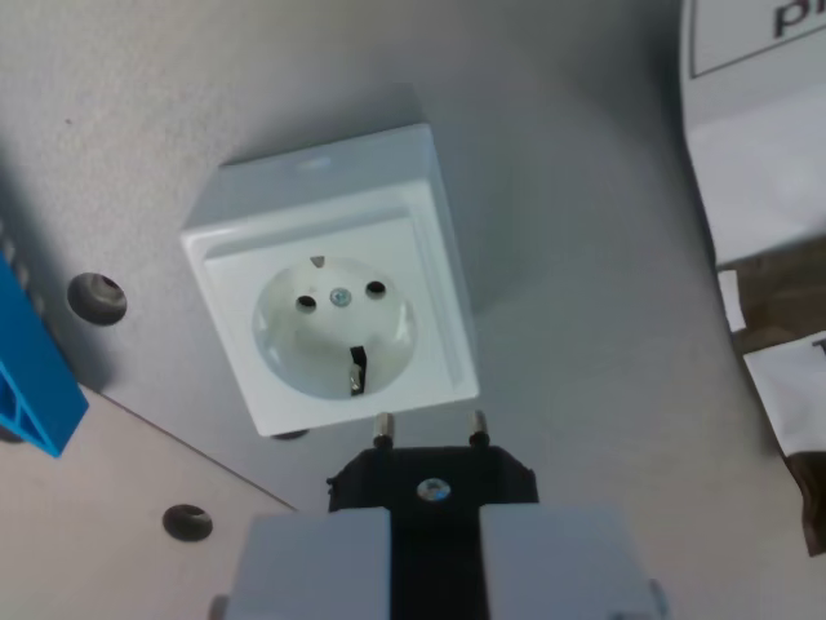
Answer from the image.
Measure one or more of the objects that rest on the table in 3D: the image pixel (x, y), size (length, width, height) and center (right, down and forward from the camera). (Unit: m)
1. white power socket: [331, 280]; [0.060, 0.059, 0.049]; [-0.017, -0.009, 0.210] m

